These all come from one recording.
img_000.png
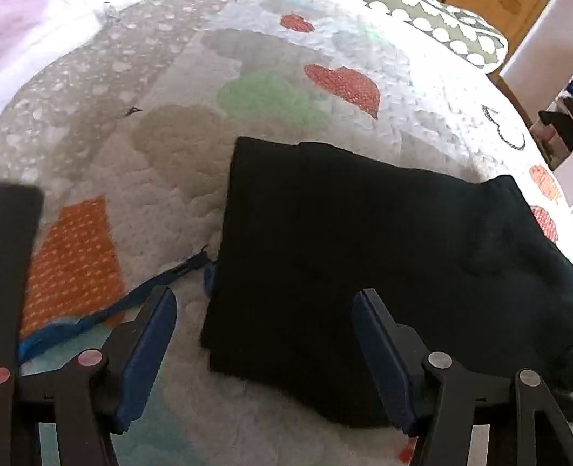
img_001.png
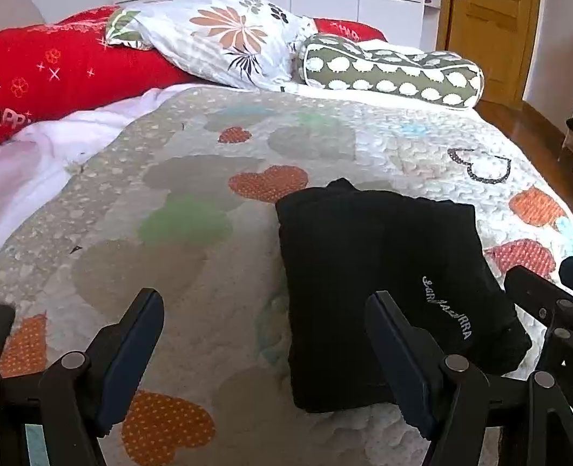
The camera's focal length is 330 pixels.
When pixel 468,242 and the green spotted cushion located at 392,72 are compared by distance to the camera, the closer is pixel 468,242.
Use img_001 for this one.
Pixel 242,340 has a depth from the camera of 23 cm.
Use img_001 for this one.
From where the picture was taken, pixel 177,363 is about 21 cm away.
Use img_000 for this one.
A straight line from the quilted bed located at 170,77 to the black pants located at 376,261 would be 22 cm long.
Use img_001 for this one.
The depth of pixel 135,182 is 38 cm.
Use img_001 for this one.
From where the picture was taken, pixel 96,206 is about 34 cm away.
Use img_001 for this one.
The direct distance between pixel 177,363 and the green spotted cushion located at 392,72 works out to 65 cm.
